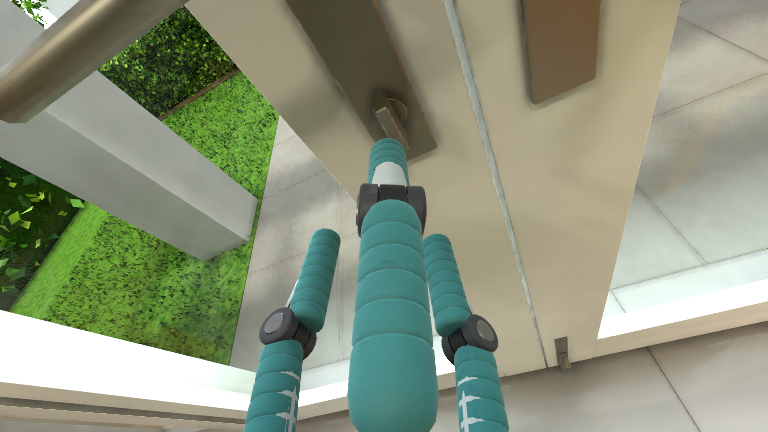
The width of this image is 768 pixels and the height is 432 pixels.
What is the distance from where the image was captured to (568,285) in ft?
1.452

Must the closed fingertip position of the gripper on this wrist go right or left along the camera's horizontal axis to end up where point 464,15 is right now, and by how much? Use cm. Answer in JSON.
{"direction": "right", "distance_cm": 4.3}

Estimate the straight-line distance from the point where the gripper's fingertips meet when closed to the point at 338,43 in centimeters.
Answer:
10.3

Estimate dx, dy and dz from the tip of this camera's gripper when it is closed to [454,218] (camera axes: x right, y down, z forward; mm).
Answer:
(68, -4, 163)

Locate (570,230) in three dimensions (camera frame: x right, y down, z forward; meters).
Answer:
(0.201, 0.016, 0.332)

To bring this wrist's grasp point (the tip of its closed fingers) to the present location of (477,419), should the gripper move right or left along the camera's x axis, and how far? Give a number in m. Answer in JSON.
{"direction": "right", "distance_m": 0.026}

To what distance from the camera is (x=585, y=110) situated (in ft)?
0.707

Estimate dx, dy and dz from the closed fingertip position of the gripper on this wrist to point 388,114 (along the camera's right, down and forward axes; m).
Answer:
(0.003, -0.062, 0.037)

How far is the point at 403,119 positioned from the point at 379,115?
0.029m

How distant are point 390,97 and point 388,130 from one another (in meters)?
0.022

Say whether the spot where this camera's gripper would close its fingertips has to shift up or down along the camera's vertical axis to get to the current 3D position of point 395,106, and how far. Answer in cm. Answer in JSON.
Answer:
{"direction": "up", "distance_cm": 7.2}

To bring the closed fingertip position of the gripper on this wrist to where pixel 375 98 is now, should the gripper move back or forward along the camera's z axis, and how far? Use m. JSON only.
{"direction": "forward", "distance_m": 0.043}

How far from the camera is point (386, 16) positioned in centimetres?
15.8

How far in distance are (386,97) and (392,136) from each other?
22mm

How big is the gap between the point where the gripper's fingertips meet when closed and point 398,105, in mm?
91

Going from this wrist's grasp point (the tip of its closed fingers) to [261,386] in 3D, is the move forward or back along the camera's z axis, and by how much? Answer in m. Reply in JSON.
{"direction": "back", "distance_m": 0.041}

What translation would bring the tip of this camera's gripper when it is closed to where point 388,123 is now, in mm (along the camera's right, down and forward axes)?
(3, -58, 41)

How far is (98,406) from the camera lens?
0.669 metres

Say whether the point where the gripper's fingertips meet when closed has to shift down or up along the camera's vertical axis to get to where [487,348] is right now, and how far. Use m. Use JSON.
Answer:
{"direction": "down", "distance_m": 0.038}

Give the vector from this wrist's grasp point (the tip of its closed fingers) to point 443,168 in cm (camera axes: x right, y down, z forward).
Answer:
(4.7, -4.4, 11.2)
